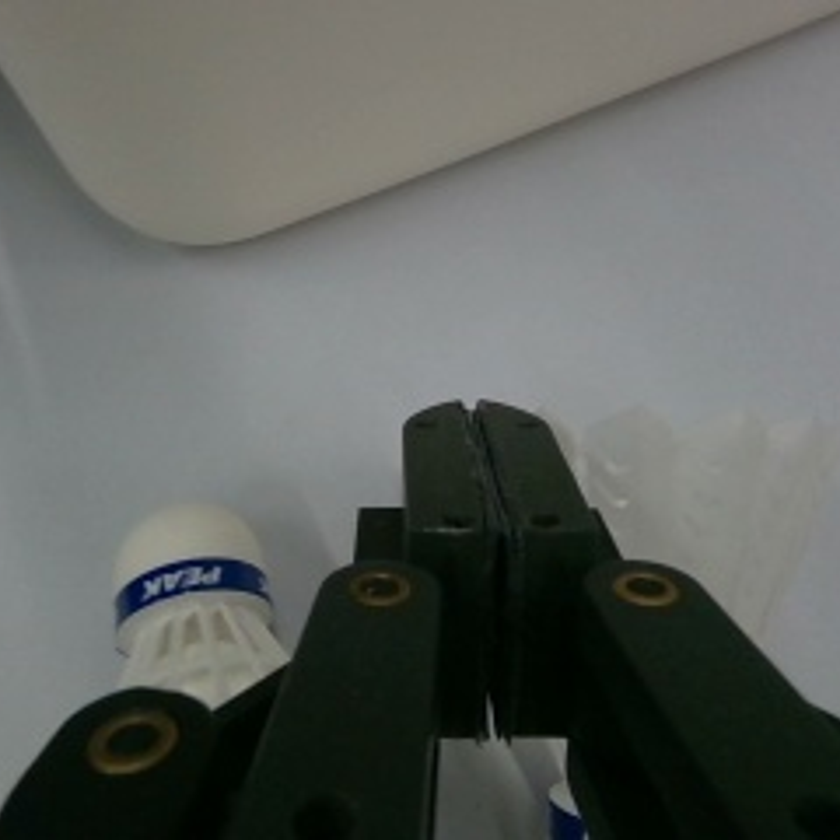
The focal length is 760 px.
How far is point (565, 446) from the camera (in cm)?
15.3
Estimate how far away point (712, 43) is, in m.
0.184
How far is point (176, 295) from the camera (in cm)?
17.3
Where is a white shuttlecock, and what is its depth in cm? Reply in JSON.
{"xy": [197, 642], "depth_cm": 11.4}
